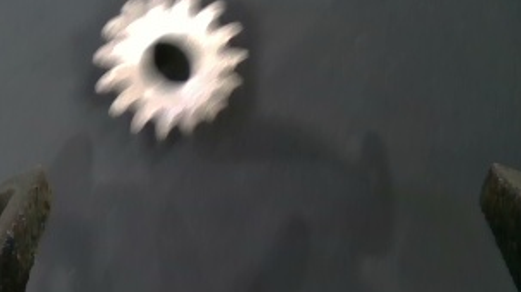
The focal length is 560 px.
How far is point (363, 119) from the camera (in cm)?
20.0
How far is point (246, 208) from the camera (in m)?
0.207
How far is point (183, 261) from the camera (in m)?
0.212
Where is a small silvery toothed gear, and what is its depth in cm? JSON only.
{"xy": [177, 73], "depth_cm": 18.3}
